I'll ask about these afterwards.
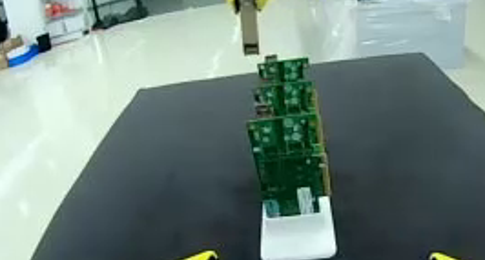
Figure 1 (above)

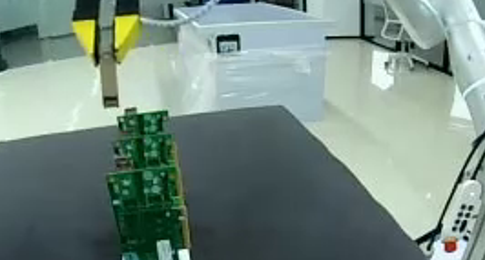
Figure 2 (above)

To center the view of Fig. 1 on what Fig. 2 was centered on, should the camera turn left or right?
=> Right
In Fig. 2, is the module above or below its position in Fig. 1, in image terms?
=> Below
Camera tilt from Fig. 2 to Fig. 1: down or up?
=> Down
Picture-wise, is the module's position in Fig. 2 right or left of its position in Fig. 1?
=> Left
